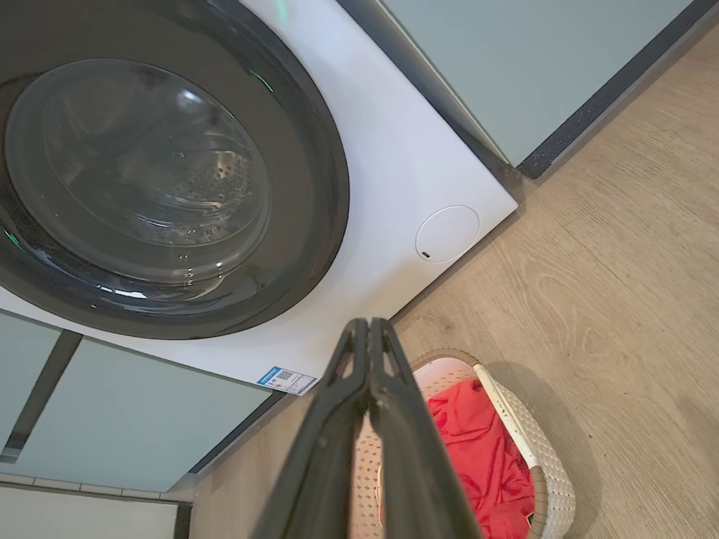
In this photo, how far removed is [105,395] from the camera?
70.8cm

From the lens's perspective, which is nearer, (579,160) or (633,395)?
(633,395)

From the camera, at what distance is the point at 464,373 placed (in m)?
0.459

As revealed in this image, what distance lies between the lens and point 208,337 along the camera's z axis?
60.0 cm

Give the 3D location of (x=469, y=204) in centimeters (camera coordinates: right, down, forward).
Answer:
(17.1, -10.2, 57.7)

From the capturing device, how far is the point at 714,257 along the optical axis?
399 mm

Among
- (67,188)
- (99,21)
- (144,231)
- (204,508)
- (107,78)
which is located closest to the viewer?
(99,21)

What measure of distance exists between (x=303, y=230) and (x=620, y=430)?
452 millimetres

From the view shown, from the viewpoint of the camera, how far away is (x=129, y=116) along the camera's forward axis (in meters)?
0.417

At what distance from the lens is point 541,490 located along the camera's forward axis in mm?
308

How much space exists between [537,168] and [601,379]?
327mm

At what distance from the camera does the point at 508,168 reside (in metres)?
0.575

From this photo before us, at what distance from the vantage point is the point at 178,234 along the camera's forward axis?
53.0cm

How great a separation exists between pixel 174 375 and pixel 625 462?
0.723 metres

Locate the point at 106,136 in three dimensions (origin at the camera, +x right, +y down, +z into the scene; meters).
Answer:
(-0.297, -0.156, 0.428)

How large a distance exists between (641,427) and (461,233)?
1.150 feet

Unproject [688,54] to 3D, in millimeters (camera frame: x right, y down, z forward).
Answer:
(497, -326, 522)

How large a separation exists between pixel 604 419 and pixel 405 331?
362 millimetres

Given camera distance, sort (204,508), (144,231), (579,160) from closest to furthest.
(144,231) → (579,160) → (204,508)

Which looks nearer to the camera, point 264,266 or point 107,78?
point 107,78

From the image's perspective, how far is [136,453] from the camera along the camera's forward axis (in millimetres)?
865

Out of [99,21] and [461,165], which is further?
[461,165]

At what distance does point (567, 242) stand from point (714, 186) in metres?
0.182
